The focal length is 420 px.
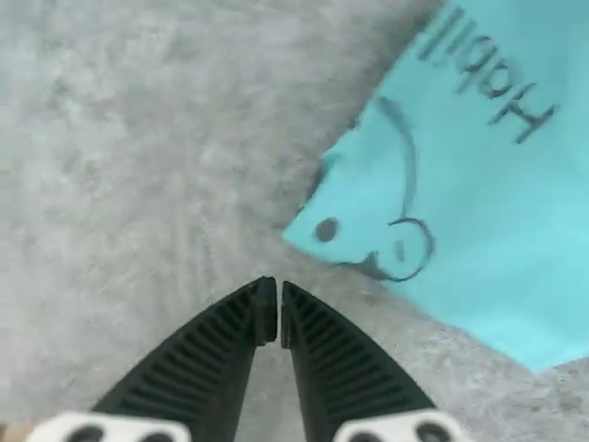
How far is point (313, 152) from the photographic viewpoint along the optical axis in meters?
0.184

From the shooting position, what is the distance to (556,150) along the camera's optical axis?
0.167 m

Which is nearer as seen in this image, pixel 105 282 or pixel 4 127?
pixel 4 127

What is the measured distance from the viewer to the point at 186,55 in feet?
0.560

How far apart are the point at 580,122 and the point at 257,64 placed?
129mm

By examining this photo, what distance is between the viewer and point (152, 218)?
0.199 m

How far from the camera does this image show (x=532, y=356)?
0.200 m

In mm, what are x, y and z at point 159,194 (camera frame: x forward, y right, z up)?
(195, -61, 12)

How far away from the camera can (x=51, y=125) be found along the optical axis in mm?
184

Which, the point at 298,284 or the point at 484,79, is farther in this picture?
the point at 298,284

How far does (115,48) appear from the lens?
17.0 centimetres

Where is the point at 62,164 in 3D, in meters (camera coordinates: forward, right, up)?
(0.190, -0.102, 0.025)

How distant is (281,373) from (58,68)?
6.94 inches

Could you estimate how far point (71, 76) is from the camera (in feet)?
0.576

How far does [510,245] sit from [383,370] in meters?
0.117

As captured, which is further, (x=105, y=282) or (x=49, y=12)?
(x=105, y=282)

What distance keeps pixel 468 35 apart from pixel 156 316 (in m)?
0.188
